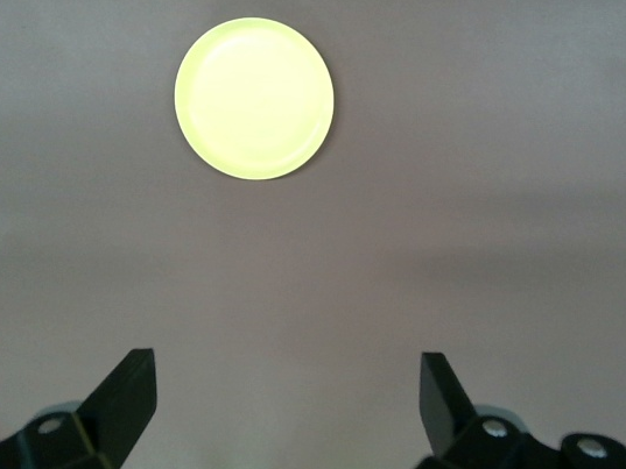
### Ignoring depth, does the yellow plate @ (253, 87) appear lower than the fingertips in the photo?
No.

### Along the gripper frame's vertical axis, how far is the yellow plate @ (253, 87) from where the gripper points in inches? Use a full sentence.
In the eye-in-hand camera, the up/down gap between the gripper's aim and the yellow plate is 5.8 inches up.

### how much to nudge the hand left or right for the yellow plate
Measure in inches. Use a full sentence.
To be in line with the yellow plate, the fingertips should slide 2.6 inches left.

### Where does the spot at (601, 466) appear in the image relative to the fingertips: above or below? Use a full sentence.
The spot at (601, 466) appears below the fingertips in the image.

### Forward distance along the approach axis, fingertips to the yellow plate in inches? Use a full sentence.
Projected onto the approach axis, the distance from the fingertips to the yellow plate comes to 15.4 inches.

